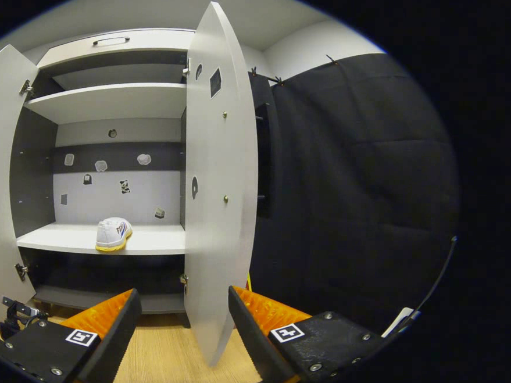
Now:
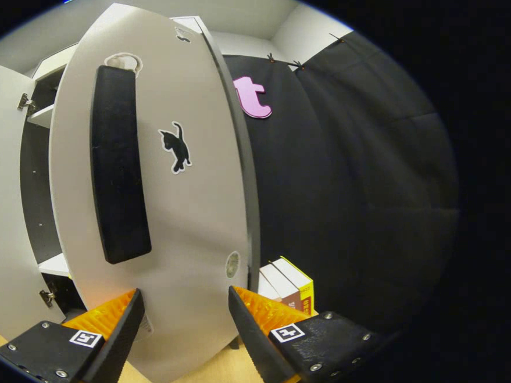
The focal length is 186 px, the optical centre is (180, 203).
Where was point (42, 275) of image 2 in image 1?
[19, 249]
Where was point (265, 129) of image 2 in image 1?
hidden
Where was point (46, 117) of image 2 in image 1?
[43, 104]
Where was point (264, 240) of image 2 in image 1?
hidden
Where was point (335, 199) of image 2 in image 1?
[283, 204]
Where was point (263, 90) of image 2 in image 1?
hidden
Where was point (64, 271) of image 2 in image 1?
[41, 244]
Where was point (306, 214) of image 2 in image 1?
hidden
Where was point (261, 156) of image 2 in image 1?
hidden
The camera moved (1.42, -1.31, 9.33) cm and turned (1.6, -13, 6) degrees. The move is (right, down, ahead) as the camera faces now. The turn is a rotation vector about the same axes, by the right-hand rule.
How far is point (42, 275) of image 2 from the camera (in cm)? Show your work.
Same point in image 1: (19, 249)
Lens distortion: too large to triangulate
Depth ≈ 34.0 cm
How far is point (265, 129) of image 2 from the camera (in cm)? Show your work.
Same point in image 1: hidden, so can't triangulate
Depth ≈ 71.5 cm
